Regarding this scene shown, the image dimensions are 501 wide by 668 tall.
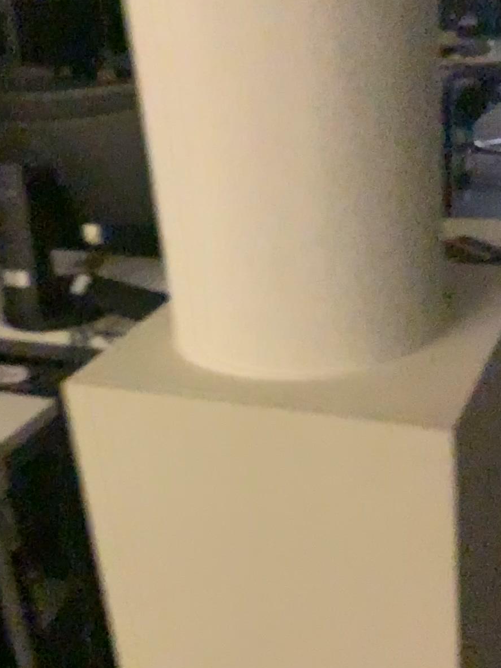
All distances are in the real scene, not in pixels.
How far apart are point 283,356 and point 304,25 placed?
0.36 m

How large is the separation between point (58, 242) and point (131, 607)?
0.93m

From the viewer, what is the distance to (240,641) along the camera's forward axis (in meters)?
1.16

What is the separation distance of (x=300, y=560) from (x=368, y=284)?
1.07 ft

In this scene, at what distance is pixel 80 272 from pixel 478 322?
1.00 meters

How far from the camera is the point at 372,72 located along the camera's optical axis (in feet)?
3.06

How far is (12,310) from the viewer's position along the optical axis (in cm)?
197

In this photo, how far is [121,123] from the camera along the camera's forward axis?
5.59 feet

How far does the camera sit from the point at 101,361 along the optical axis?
1.16 metres

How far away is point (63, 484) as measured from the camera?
203cm

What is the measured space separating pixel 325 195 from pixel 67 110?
942 mm

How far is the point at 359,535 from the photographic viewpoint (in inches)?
39.8

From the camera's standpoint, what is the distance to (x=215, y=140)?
95cm

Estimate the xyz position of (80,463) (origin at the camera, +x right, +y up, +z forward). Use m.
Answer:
(-0.22, -0.17, 1.16)

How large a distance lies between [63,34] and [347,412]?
436 cm

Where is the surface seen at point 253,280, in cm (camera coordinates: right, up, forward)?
(0, 6, 101)

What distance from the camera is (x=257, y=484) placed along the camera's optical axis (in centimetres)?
104

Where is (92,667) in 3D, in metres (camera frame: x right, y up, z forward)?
(-0.34, -0.72, 1.95)
